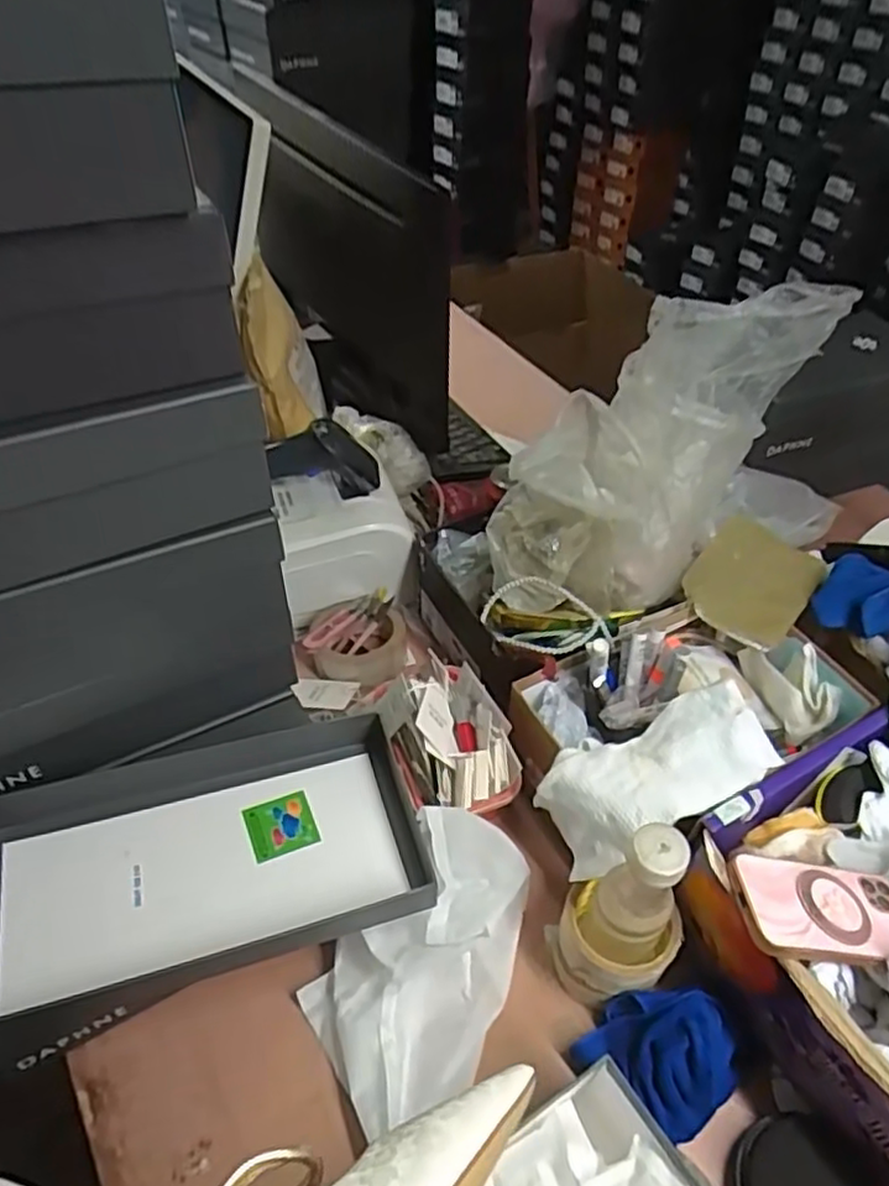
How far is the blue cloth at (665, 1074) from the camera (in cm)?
55.5
